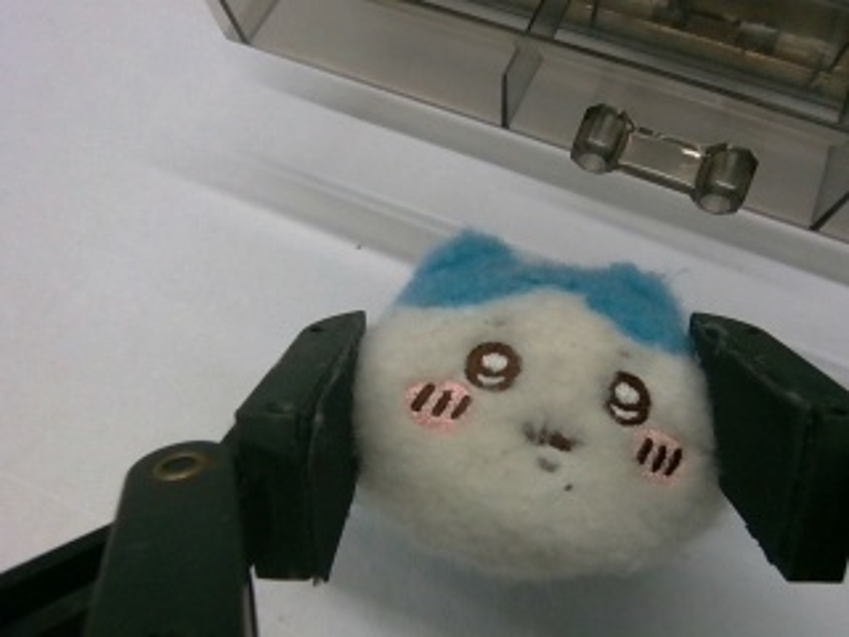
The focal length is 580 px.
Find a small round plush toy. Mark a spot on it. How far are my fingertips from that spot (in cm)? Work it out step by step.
Where the fingertips would meet: pixel (521, 362), depth ≈ 11.2 cm
Small round plush toy: pixel (534, 425), depth ≈ 8.1 cm
Ahead = object depth − fingertip depth = 8.1 − 11.2 = -3.1 cm
Right of the fingertips ≈ -0.1 cm
Down from the fingertips ≈ 0.7 cm
Straight-line distance = √(ahead² + right² + down²) = √((-3.1)² + (-0.1)² + 0.7²) = 3.2 cm
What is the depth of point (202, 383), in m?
0.146
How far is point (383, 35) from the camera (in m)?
0.122
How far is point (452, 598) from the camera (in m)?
0.125
